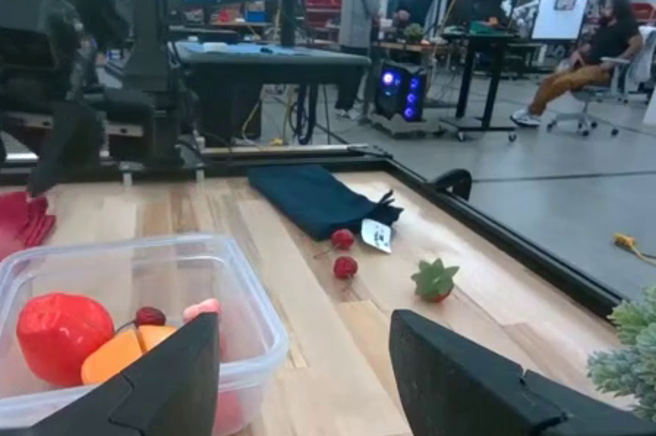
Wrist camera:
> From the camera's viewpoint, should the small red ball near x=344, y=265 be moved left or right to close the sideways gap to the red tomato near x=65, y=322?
left
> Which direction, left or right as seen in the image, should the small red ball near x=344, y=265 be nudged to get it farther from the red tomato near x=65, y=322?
right
